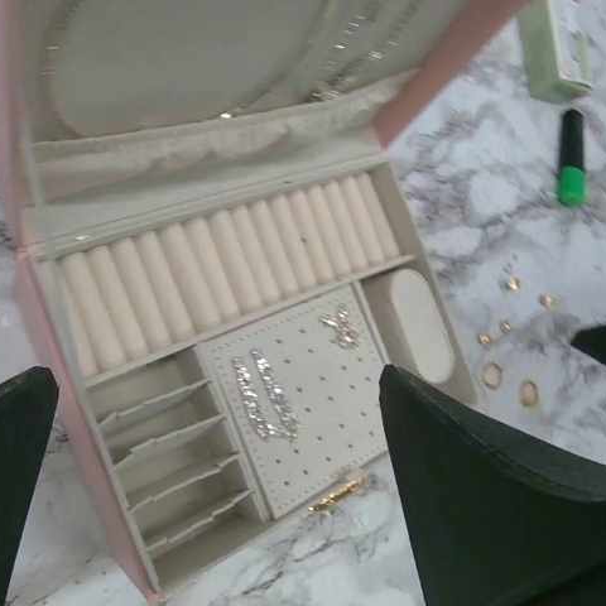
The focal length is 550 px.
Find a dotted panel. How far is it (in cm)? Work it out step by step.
Pixel: (308, 429)
Opposite edges: (275, 313), (343, 470)
Apparent size = sqrt((343 - 275)**2 + (470 - 313)**2) = 171 px
Physical size ~ 9.2 cm
Distance = focal length * physical size / apparent size = 550 * 9.2 / 171 = 29.6 cm
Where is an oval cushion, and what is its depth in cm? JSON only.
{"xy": [415, 326], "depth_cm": 32.6}
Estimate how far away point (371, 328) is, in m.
0.32
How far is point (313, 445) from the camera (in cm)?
29.1
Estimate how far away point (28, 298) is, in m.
0.27
